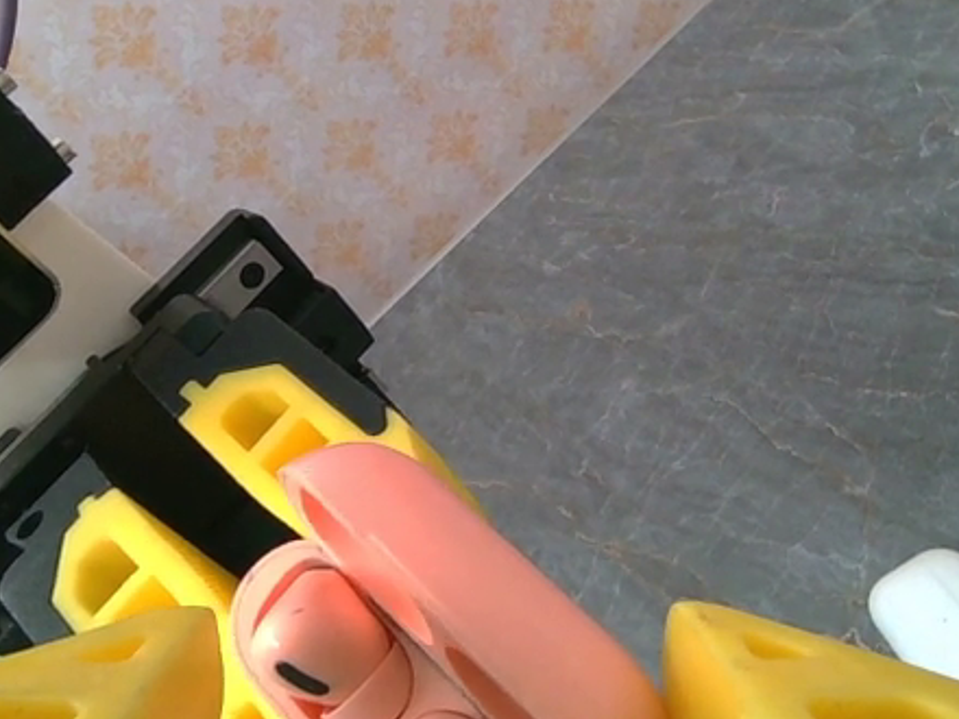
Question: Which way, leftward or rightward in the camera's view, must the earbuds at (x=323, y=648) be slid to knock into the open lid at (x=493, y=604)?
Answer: rightward

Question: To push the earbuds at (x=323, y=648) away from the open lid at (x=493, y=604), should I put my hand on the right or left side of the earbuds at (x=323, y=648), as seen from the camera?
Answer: right

